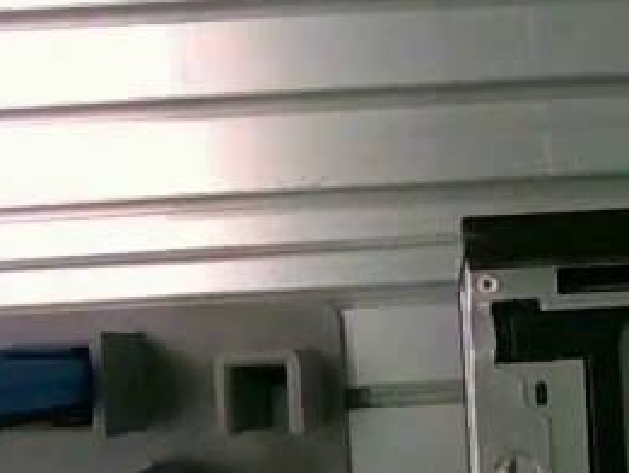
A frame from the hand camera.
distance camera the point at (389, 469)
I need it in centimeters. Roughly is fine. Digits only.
37

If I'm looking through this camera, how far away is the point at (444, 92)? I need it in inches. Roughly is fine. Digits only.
15

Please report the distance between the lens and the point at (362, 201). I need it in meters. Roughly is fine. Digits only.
0.39

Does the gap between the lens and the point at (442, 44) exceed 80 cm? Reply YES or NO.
NO

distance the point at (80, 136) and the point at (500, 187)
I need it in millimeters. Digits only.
169

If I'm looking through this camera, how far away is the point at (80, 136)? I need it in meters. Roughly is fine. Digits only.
0.40

